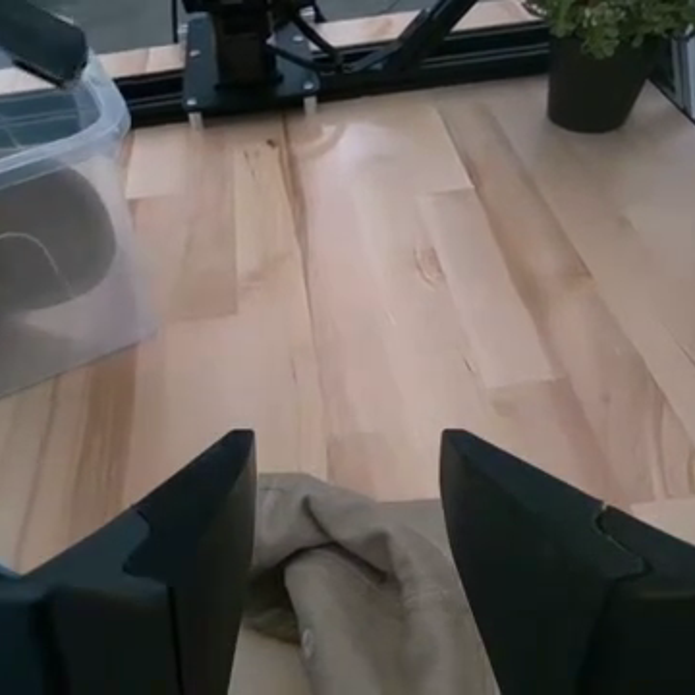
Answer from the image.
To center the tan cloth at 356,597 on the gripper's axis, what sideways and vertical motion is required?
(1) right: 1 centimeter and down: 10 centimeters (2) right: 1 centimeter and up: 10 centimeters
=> (1)
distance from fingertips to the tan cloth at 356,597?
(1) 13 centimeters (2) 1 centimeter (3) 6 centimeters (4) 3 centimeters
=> (1)
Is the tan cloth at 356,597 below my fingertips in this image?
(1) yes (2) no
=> (1)
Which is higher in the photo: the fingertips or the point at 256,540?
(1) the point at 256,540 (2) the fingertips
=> (2)
